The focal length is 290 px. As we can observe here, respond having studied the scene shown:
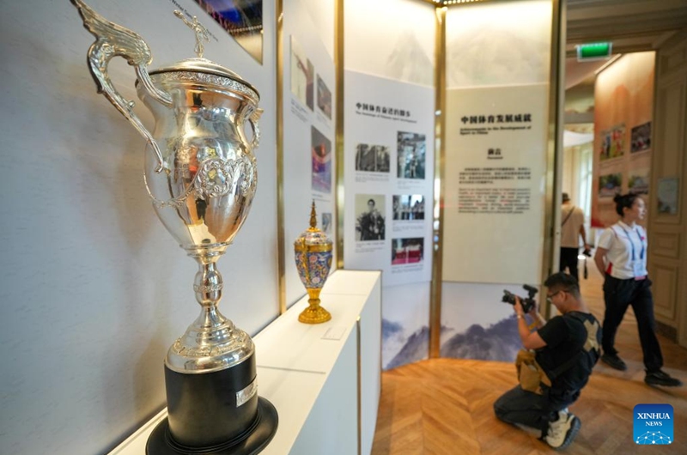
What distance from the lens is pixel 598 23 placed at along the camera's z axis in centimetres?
299

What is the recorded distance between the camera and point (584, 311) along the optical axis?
1.65 metres

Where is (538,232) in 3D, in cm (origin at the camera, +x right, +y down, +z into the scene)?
(168, 4, 248)

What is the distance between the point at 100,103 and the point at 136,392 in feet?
1.69

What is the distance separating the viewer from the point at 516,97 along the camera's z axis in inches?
95.9

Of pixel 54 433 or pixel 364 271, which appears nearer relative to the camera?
pixel 54 433

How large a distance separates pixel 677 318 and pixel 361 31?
4185mm

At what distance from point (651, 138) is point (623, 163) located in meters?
0.66

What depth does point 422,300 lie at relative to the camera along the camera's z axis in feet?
8.39

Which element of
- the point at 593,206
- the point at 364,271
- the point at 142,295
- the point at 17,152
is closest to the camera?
the point at 17,152

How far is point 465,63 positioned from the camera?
2.45 meters

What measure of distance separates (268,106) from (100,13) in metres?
0.66

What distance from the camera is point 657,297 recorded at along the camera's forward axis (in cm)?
324

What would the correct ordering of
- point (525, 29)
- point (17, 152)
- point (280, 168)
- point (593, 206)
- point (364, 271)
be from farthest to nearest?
point (593, 206) > point (525, 29) > point (364, 271) > point (280, 168) > point (17, 152)

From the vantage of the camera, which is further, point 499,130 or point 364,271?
point 499,130

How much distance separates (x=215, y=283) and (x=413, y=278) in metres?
2.16

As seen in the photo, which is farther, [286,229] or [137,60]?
[286,229]

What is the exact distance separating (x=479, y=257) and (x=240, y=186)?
8.22 feet

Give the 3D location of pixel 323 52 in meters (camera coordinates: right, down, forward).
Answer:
(-0.12, -1.07, 1.77)

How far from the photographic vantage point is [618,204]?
234 cm

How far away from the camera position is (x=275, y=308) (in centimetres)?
115

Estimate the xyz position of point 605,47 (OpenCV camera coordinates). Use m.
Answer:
(2.85, -1.96, 3.13)

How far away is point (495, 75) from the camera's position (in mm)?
2447
